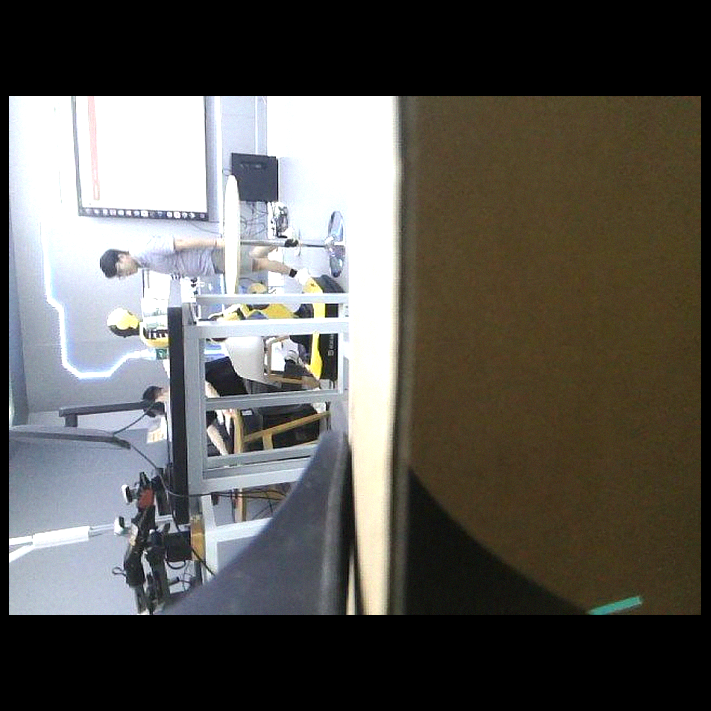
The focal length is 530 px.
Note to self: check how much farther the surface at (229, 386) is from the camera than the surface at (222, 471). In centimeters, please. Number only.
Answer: 267
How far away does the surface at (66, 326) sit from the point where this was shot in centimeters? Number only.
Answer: 600
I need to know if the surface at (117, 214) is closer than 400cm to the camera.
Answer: no
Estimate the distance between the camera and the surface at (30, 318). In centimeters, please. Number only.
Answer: 586
